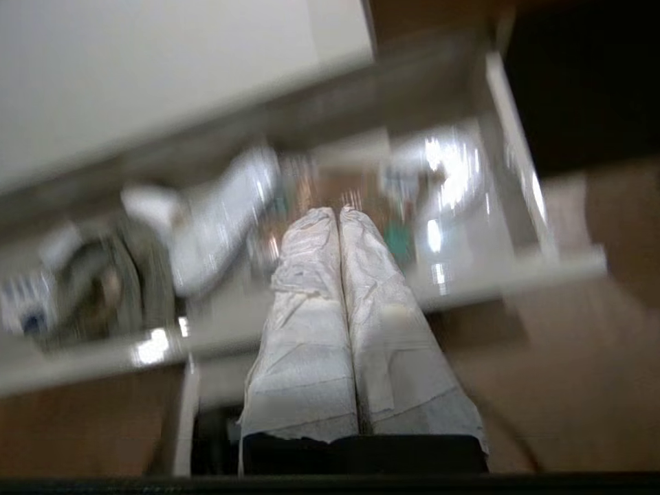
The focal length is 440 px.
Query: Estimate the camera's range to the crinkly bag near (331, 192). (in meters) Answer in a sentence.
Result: The crinkly bag near (331, 192) is at a depth of 0.651 m.
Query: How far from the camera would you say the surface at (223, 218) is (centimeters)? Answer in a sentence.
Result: From the viewpoint of this photo, the surface at (223, 218) is 70.0 cm away.
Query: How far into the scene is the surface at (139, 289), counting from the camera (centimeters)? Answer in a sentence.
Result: Along the camera's viewing axis, the surface at (139, 289) is 70.6 cm out.
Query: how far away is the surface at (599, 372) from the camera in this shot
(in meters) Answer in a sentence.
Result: The surface at (599, 372) lies at roughly 0.948 m from the camera.
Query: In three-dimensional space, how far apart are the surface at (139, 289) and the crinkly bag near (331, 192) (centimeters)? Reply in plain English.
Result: Straight-line distance, the surface at (139, 289) to the crinkly bag near (331, 192): 35.3 cm.
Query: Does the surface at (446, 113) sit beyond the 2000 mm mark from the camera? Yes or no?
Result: no
